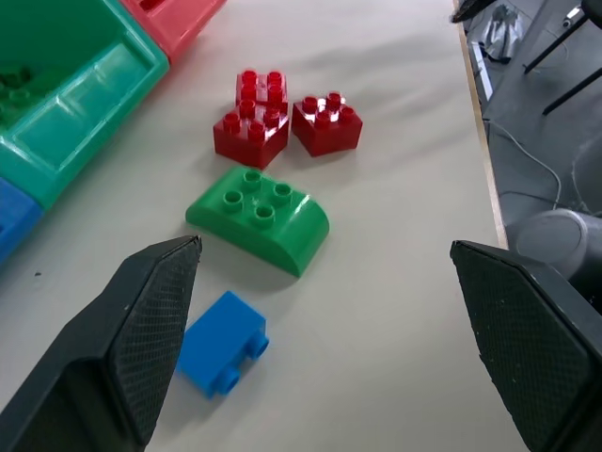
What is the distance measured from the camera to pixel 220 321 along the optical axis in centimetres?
13.3

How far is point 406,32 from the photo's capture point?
1.096 ft

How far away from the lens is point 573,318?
0.063m

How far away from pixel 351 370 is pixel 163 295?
8.5 cm

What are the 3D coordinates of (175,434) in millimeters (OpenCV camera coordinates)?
(-41, 67, 119)

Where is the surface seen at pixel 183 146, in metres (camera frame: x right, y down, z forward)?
(-0.068, -0.047, 0.217)

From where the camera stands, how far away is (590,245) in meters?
0.344

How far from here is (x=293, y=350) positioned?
0.458 ft

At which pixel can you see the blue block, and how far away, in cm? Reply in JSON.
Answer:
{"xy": [221, 355], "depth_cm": 12.5}

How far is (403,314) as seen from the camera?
5.92 inches

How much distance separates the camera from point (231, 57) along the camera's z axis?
0.284 m

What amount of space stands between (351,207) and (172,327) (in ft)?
0.420

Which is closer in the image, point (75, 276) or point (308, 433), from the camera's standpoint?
point (308, 433)

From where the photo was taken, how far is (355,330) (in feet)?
0.478

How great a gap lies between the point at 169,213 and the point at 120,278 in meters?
0.117

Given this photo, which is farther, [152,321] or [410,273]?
[410,273]

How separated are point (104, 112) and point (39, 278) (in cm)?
8.5

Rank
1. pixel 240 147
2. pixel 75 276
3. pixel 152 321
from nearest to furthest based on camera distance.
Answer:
1. pixel 152 321
2. pixel 75 276
3. pixel 240 147
